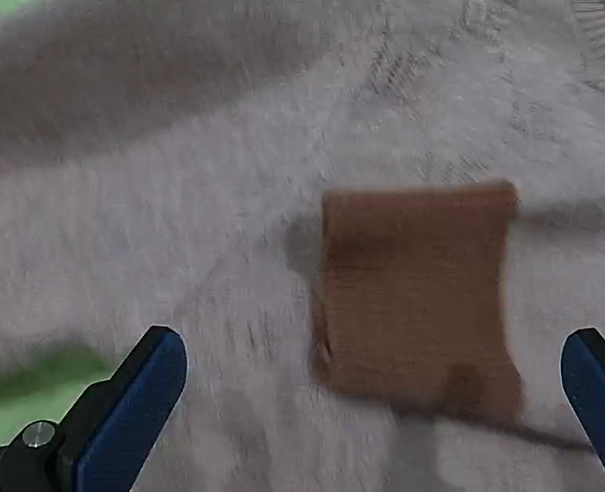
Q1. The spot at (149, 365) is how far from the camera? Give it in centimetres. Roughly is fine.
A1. approximately 10 cm

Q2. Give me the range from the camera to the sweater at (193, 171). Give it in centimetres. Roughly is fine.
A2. approximately 18 cm

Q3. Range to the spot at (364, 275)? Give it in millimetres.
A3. approximately 159 mm

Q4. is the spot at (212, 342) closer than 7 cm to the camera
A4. no

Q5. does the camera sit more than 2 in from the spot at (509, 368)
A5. yes

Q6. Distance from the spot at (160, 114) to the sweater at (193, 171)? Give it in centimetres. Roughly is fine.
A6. approximately 3 cm

